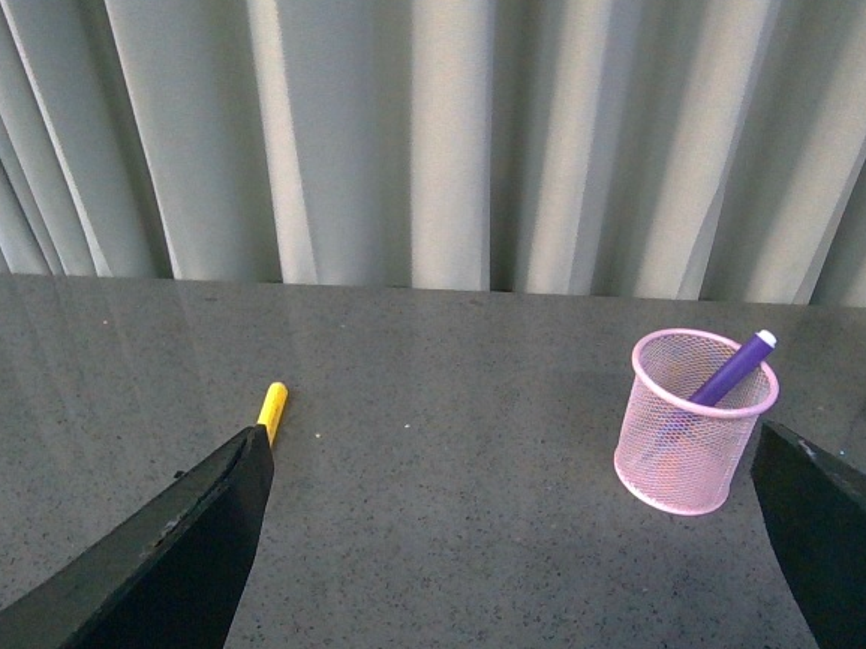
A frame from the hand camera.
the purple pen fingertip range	34 centimeters.
